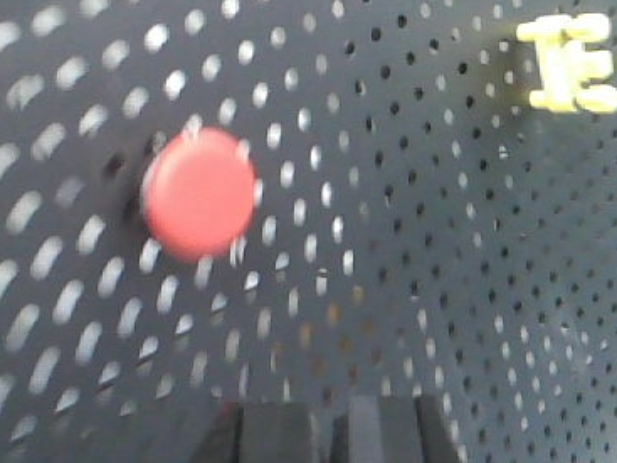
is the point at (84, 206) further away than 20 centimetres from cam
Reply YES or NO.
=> YES.
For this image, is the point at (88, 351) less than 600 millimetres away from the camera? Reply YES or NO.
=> YES.
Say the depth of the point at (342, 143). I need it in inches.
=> 13.4 inches.
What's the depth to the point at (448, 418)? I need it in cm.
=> Roughly 40.1 centimetres.
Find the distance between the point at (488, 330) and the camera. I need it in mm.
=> It's 413 millimetres away.
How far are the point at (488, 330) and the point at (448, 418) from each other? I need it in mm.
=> Roughly 48 millimetres.
